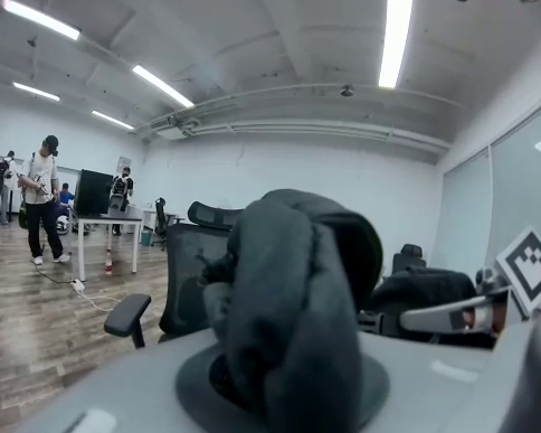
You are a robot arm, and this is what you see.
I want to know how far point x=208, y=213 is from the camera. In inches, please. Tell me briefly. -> The estimated depth of point x=208, y=213 from the camera is 38.5 inches.
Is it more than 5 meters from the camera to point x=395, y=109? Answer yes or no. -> no
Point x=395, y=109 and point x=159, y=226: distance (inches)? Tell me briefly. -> From point x=395, y=109 to point x=159, y=226 it is 203.7 inches.
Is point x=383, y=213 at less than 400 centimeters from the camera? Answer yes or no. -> yes
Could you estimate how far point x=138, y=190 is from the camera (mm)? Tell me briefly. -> From the lens, point x=138, y=190 is about 5154 millimeters away.
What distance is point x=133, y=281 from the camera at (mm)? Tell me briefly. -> Point x=133, y=281 sits 1701 millimeters from the camera.
